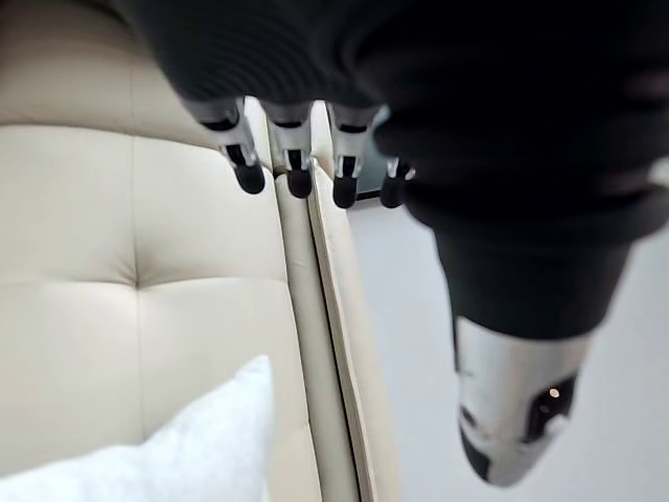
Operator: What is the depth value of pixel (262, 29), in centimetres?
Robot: 4.6 centimetres.
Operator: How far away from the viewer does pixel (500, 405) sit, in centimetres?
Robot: 6.7 centimetres.
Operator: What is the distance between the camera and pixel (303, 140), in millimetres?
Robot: 156 millimetres.
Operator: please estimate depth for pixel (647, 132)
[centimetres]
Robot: 4.0 centimetres.
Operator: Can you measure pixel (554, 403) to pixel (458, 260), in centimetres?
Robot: 3.7 centimetres.
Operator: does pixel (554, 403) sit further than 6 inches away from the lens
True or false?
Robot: False.
